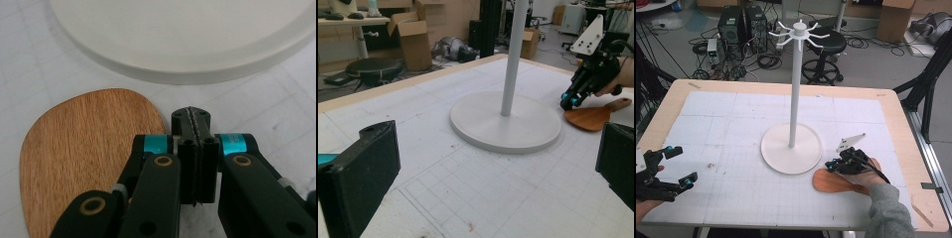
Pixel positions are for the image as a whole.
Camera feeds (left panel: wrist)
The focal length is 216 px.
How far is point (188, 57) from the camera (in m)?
0.114
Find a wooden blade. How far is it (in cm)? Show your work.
Pixel: (86, 149)
Edges: (20, 193), (147, 99)
Apparent size = sqrt((147 - 20)^2 + (193 - 99)^2) = 158 px
Actual size ≈ 7.8 cm
Distance = focal length * actual size / apparent size = 216 * 7.8 / 158 = 10.7 cm
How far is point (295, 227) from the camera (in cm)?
4.5
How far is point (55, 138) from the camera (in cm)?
11.4
